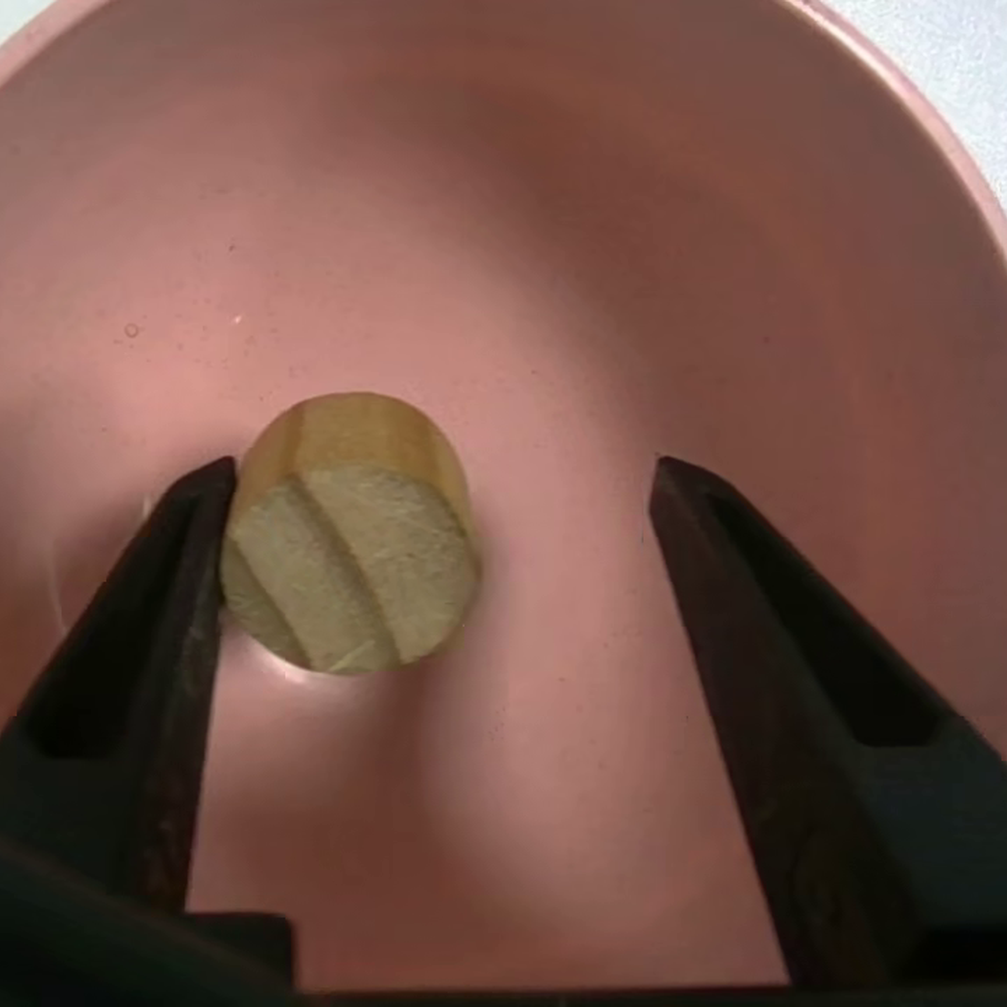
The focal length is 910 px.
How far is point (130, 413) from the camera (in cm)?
15.3
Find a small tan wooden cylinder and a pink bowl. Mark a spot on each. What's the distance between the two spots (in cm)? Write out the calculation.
Small tan wooden cylinder: pixel (353, 557), depth ≈ 12.4 cm
Pink bowl: pixel (602, 221), depth ≈ 14.1 cm
Offset in the image plane ≈ 6.4 cm
Depth offset = 14.1 - 12.4 = 1.7 cm
Total distance = √(offset in the image plane² + depth offset²) = √(6.4² + 1.7²) = 6.6 cm
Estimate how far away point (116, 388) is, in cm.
15.0
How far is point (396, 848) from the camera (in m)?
0.155
